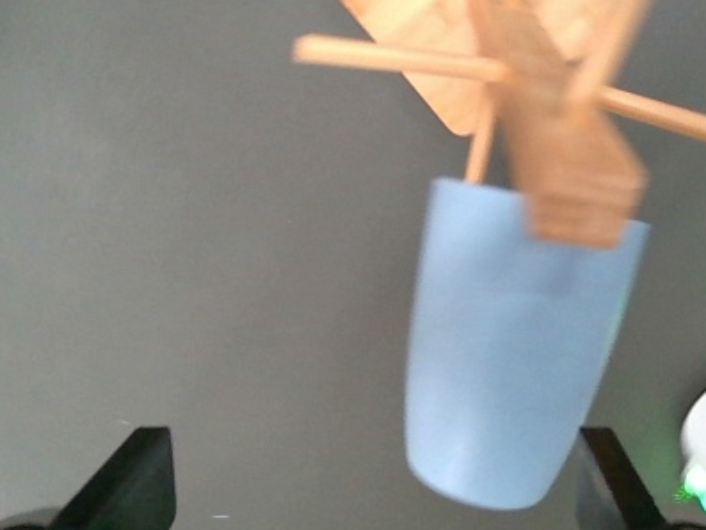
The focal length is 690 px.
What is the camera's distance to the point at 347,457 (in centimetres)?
71.6

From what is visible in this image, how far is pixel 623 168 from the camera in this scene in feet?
0.59

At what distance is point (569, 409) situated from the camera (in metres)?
0.25

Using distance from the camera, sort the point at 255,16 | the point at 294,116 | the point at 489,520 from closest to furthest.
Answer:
1. the point at 255,16
2. the point at 294,116
3. the point at 489,520

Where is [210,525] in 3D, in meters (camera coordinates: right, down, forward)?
(-0.153, 0.283, 0.788)

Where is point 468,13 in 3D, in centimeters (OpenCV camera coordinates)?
(8.1, -17.6, 46.4)

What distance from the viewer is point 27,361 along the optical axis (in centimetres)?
68.3

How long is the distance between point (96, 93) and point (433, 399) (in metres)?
0.40

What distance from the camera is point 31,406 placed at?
71.4 cm

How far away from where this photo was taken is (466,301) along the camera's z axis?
23.6 centimetres

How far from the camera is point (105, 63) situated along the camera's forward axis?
51.9 cm

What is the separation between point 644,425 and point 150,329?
18.79 inches

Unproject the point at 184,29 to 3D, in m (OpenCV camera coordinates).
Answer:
(-0.123, -0.172, 0.499)

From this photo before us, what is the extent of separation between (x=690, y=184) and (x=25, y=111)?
526mm

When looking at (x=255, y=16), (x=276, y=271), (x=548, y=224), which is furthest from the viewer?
(x=276, y=271)

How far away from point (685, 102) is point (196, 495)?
615 mm

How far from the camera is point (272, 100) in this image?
522 mm

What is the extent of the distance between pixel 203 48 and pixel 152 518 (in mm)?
421

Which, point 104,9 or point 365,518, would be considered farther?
point 365,518

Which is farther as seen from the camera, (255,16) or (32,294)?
(32,294)

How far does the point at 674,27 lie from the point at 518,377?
35.0 centimetres

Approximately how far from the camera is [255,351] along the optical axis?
652mm

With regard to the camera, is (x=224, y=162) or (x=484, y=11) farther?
(x=224, y=162)
